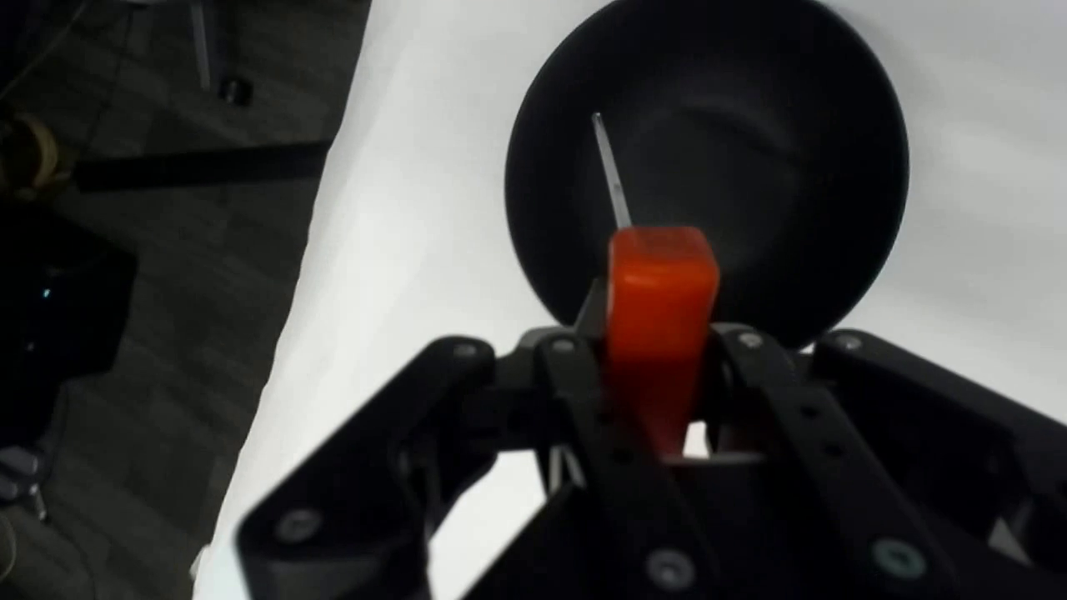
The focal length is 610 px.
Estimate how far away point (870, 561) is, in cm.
6.8
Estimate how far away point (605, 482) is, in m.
0.081
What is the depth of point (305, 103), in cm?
142.6
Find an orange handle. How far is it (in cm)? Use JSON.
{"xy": [663, 287], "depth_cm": 12.2}
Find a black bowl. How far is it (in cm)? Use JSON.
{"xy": [800, 167], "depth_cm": 31.2}
